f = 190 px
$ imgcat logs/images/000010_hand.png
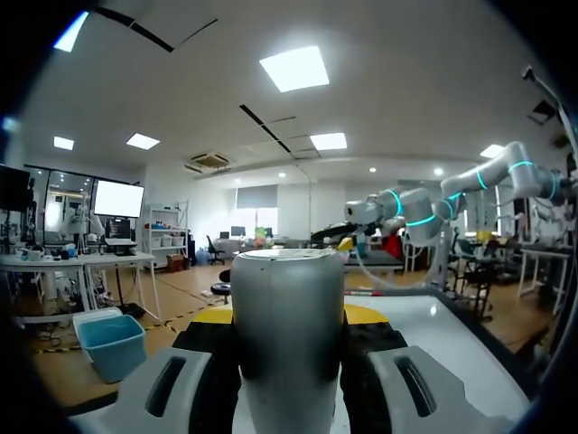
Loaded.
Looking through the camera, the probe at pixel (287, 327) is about 0.07 metres away.
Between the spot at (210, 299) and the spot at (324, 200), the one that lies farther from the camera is the spot at (324, 200).
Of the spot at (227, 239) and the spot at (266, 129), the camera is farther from the spot at (227, 239).
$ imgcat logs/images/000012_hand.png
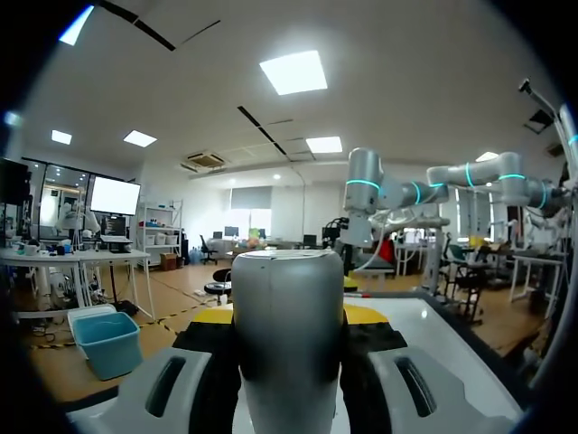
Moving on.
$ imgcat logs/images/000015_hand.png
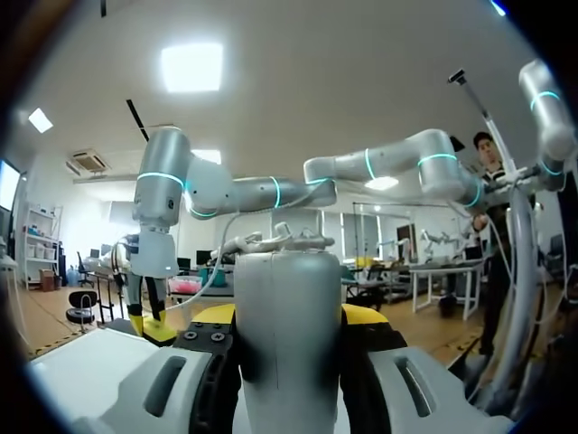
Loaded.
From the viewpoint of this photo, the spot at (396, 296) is 3.38 metres away.
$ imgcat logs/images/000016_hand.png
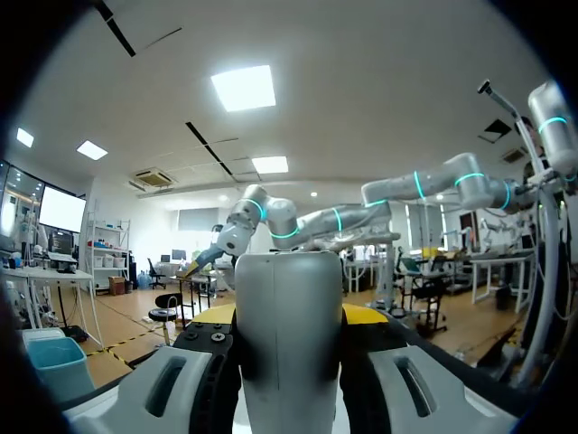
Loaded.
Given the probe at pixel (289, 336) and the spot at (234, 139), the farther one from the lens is the spot at (234, 139).
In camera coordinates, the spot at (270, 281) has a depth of 0.07 metres.
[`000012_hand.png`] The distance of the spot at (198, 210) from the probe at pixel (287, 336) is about 5.84 metres.
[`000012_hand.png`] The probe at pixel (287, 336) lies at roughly 0.07 metres from the camera.
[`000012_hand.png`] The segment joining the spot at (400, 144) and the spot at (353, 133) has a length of 1.00 metres.
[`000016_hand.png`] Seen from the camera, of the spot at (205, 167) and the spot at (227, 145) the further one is the spot at (205, 167).
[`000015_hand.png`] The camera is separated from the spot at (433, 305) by 2.55 metres.
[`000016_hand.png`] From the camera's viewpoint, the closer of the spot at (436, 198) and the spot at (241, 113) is the spot at (241, 113).
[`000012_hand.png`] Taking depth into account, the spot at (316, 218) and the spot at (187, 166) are 3.63 metres apart.
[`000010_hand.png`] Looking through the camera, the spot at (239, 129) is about 2.75 metres away.
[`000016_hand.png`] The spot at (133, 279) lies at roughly 3.43 metres from the camera.
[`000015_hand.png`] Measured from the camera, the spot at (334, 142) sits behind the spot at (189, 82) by 1.34 metres.
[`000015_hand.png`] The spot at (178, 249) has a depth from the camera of 3.95 metres.
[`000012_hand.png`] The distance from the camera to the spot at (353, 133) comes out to 2.77 metres.
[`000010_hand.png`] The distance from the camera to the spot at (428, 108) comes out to 1.77 metres.
